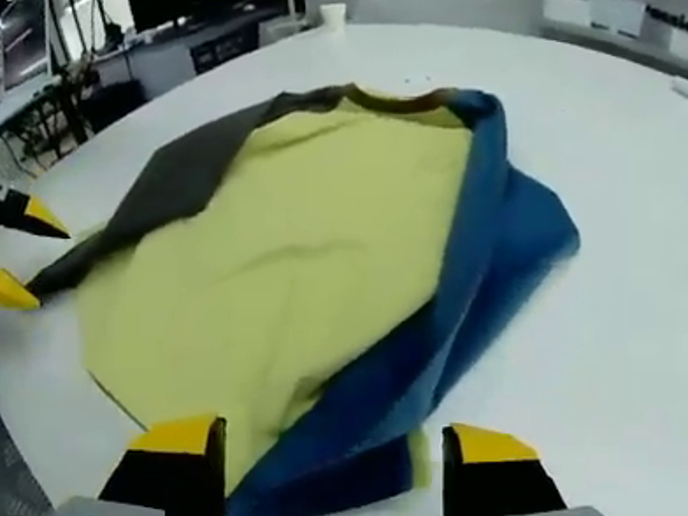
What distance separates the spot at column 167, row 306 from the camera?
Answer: approximately 21.5 centimeters
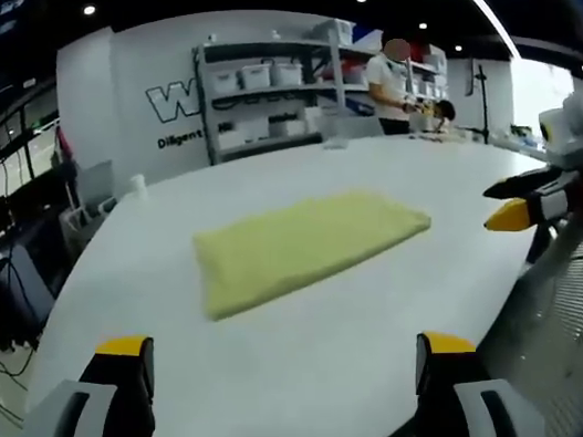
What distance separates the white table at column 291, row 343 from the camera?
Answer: approximately 19.4 centimeters
